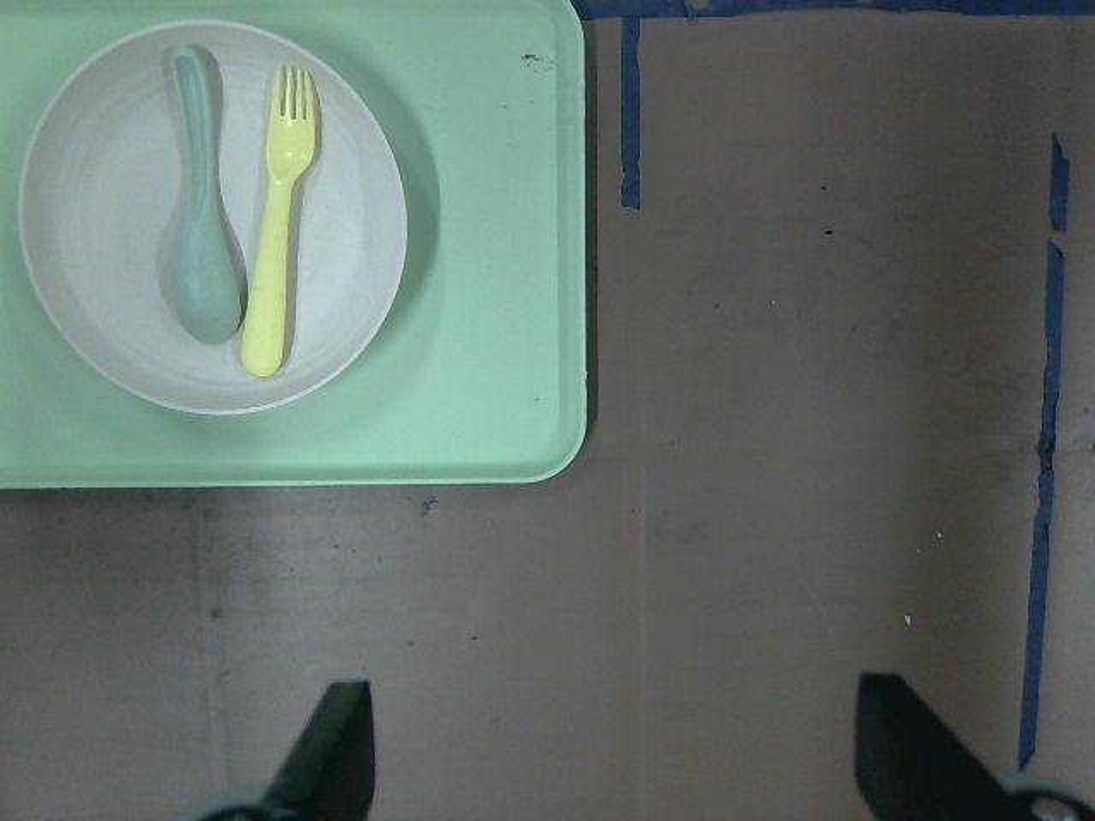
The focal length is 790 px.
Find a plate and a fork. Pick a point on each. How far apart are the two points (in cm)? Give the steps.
Plate: pixel (100, 189), depth ~ 42.3 cm
Fork: pixel (295, 118), depth ~ 41.6 cm
Offset across the image ~ 11.3 cm
Depth offset = 42.3 - 41.6 = 0.7 cm
Distance = sqrt(offset across the image**2 + depth offset**2) = sqrt(11.3**2 + 0.7**2) = 11.3 cm
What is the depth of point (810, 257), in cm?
43.8
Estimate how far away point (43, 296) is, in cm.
40.6
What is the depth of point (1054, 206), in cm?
43.8
